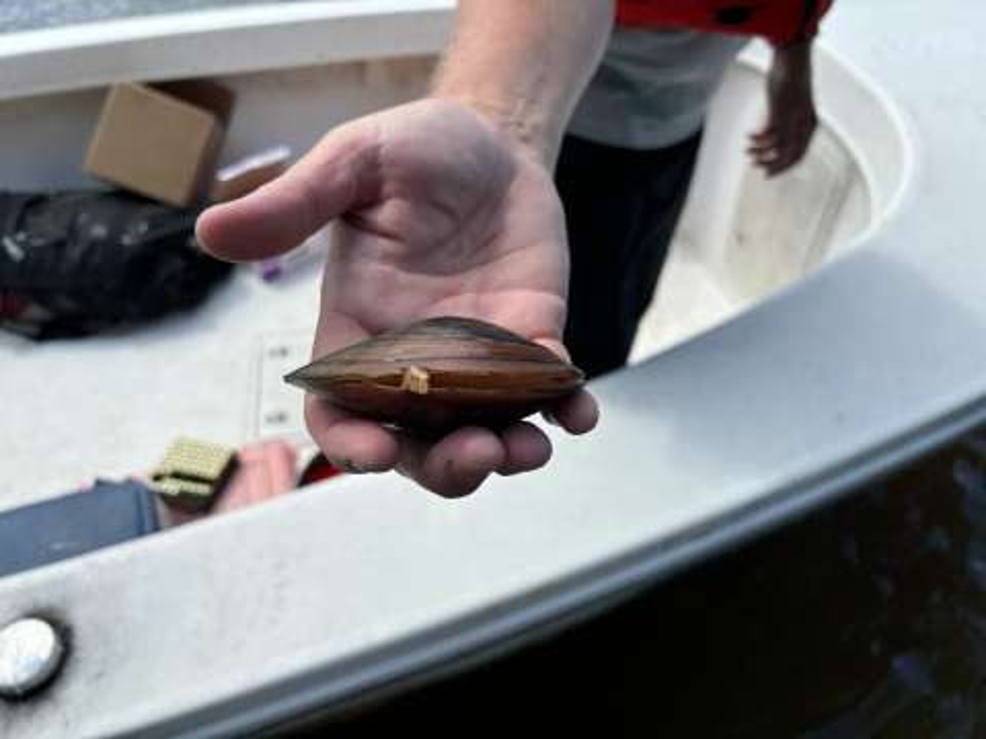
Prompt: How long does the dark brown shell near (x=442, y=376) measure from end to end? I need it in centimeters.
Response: 12.6 cm

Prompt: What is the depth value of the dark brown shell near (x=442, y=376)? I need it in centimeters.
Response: 45.5 cm

